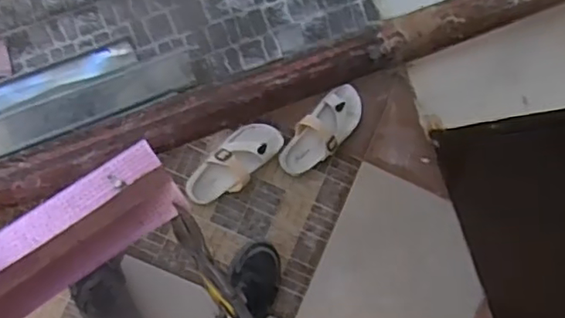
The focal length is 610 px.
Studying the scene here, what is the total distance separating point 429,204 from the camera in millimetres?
1447

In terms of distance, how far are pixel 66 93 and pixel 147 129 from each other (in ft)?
2.44

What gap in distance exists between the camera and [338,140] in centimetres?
134.1

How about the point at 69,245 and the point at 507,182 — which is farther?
the point at 507,182

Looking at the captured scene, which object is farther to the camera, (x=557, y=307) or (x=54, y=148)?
(x=557, y=307)

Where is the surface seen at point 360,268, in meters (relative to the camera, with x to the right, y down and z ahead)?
(0.179, 0.255, 1.424)

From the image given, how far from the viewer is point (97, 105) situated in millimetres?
1205

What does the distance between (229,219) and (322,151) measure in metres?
0.26

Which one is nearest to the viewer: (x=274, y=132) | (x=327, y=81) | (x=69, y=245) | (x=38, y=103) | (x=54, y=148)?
(x=69, y=245)

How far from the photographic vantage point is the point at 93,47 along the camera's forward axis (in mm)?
1296

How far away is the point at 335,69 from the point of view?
609 millimetres

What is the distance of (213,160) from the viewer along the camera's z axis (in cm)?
131.0

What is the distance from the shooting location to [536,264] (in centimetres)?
139.9

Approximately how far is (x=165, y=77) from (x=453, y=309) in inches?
34.34

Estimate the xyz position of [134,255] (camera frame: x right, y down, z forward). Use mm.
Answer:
(-326, 211, 1311)

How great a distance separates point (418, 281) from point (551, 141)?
440mm

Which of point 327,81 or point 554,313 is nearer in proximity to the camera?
point 327,81

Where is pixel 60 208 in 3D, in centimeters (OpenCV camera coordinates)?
(-16.2, 3.7, 43.3)

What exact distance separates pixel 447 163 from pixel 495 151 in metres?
0.12

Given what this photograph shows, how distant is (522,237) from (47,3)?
1.16 metres

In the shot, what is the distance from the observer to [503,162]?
134.7 cm

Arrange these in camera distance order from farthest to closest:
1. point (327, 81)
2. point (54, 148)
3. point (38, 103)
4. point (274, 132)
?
1. point (274, 132)
2. point (38, 103)
3. point (327, 81)
4. point (54, 148)

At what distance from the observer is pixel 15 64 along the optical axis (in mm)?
1257
